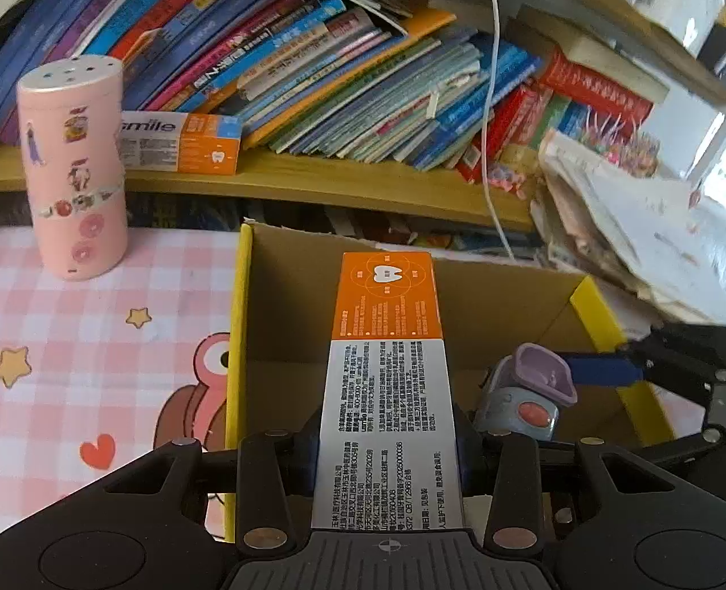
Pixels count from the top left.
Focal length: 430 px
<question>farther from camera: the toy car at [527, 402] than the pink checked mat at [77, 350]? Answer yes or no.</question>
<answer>No</answer>
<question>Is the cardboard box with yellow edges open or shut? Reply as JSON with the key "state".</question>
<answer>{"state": "open"}</answer>
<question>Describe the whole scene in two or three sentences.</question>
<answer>A black gripper holds a long orange-and-white carton with a tooth picture over an open cardboard box with yellow edges. The box sits on a pink checked surface with cartoon prints, next to a pink cylinder covered in stickers. Behind it, a wooden shelf holds a row of leaning books and another orange-and-white carton.</answer>
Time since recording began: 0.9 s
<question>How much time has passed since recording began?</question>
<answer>0.9 seconds have passed since recording began.</answer>
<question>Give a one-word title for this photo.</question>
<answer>Packing</answer>
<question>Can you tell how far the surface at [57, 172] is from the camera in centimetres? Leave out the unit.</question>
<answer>22.9</answer>
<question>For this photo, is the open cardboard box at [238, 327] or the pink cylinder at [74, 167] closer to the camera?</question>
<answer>open cardboard box</answer>
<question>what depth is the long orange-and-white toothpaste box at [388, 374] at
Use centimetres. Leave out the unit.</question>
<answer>12.5</answer>
